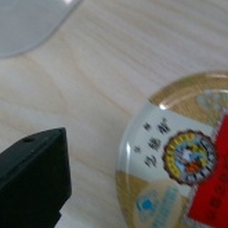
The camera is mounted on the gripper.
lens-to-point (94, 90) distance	13.4 cm
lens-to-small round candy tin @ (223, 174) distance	9.2 cm
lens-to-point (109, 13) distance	14.2 cm
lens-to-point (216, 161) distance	9.4 cm
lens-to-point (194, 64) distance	12.8 cm
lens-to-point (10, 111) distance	13.9 cm
